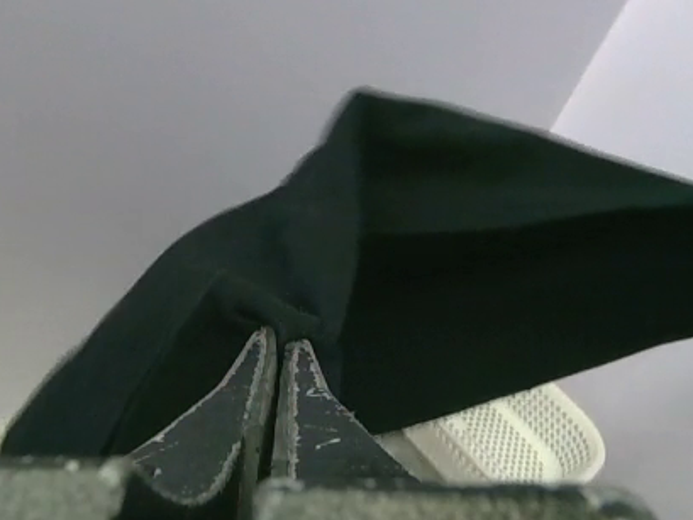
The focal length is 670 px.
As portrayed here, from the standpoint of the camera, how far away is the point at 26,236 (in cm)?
58.8

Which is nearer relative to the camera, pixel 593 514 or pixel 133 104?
pixel 593 514

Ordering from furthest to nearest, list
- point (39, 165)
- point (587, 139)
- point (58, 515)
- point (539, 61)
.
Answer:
1. point (587, 139)
2. point (539, 61)
3. point (39, 165)
4. point (58, 515)

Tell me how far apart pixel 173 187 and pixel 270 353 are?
1.813 feet

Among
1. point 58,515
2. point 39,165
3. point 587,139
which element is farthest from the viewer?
point 587,139

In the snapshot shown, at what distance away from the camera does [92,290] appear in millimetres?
674

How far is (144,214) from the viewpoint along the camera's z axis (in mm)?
652

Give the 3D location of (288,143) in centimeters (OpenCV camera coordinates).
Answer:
(-6.1, -12.4, 70.3)

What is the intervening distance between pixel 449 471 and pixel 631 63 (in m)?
0.584

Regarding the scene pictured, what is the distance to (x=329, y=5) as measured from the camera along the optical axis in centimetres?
62.4

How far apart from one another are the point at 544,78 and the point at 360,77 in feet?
1.047

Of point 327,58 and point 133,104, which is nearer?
point 133,104

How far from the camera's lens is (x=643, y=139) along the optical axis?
0.880 metres

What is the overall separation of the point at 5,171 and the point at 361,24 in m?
0.359

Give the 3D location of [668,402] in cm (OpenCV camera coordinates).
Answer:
(42.3, 18.8, 88.7)

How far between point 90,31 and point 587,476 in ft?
2.617

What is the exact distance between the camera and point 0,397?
0.694m

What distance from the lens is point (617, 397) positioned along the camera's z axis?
37.03 inches

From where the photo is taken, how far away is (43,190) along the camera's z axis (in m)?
0.570

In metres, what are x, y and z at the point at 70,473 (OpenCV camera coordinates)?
(-0.014, 0.011, 0.033)

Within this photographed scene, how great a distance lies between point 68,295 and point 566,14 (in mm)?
674

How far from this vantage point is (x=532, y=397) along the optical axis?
99.6cm
